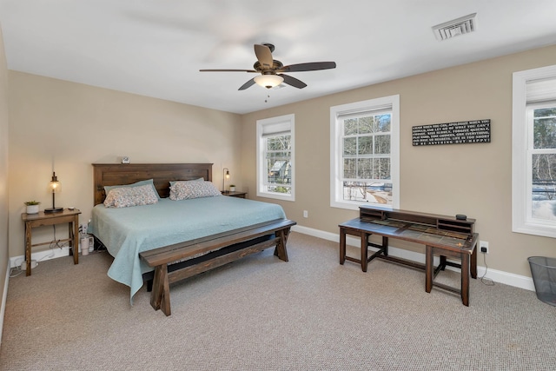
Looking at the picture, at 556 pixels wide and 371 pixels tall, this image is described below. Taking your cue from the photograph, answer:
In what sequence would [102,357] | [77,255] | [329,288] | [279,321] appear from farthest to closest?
[77,255], [329,288], [279,321], [102,357]

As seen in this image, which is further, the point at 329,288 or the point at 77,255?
the point at 77,255

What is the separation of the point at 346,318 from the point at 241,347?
0.92 m

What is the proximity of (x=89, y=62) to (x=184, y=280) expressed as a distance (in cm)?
275

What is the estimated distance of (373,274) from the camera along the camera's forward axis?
9.94 feet

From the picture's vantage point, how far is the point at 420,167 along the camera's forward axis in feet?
11.0

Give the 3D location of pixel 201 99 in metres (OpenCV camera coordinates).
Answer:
(-1.39, -1.55, 4.57)

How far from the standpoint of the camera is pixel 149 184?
419cm

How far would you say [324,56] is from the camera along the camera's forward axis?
283 centimetres

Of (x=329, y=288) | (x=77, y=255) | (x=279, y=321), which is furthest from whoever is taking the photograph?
(x=77, y=255)

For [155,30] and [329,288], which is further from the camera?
[329,288]

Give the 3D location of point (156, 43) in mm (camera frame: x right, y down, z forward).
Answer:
(-1205, -1408, 2521)

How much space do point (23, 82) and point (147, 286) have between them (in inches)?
123

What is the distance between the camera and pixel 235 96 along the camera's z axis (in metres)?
4.32

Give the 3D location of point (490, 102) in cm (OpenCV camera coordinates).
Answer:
(236, -92, 282)

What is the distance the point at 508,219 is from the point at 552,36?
1.80m

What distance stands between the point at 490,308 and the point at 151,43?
4095mm

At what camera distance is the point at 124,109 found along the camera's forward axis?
4.11 metres

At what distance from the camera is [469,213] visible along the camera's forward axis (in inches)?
119

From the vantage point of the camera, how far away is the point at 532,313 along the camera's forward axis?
88.4 inches

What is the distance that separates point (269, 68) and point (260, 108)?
9.23 ft

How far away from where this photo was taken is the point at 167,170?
4570 mm

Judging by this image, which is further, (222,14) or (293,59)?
(293,59)
